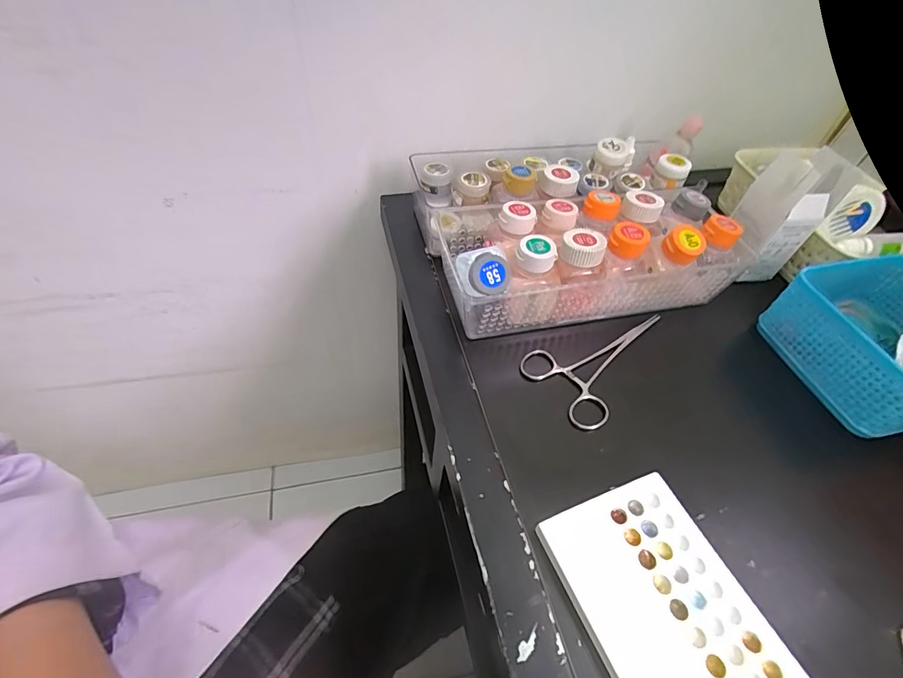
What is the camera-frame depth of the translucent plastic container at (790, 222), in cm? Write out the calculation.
Opposite edges: (848, 161), (736, 282)
Physical size across the view ≈ 15.7 cm
Size in pixels = √((848 - 736)² + (282 - 161)²) = 165 px
Focal length ≈ 430 px
Depth = focal length × physical size / size in pixels = 430 × 15.7 / 165 = 40.9 cm
